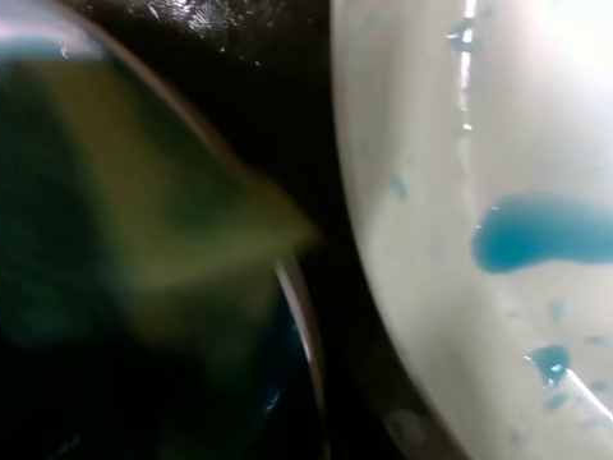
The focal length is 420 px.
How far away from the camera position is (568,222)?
68mm

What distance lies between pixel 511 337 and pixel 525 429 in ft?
0.068

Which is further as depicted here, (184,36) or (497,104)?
(184,36)

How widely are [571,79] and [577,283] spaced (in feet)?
0.112

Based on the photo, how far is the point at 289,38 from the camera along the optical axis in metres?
0.079

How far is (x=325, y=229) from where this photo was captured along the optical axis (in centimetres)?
8.7

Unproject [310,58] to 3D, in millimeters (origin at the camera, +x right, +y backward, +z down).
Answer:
(1, -79, -33)

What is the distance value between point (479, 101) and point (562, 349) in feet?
0.157

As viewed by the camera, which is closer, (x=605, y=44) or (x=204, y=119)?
(x=605, y=44)

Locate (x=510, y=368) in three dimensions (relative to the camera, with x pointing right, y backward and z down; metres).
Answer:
(0.040, -0.079, 0.027)

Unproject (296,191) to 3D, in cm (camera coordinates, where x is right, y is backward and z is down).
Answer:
(-0.2, -8.8, -0.8)

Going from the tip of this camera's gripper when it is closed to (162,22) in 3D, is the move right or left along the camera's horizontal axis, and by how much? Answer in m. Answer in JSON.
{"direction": "left", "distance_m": 0.035}

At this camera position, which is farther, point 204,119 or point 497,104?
point 204,119

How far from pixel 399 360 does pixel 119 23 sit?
95mm

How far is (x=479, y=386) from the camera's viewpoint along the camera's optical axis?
0.083 meters

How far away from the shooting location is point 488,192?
0.072 m

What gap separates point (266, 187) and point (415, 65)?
38mm

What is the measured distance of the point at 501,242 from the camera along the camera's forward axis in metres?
0.074

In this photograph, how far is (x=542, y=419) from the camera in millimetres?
79

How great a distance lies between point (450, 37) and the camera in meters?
0.068

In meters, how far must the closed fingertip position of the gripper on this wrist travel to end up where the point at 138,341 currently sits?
0.041

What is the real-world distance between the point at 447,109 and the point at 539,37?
1.7cm

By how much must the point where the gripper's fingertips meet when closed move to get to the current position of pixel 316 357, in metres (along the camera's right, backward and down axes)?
(-0.002, 0.002, -0.006)

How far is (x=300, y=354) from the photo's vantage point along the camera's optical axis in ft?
0.298
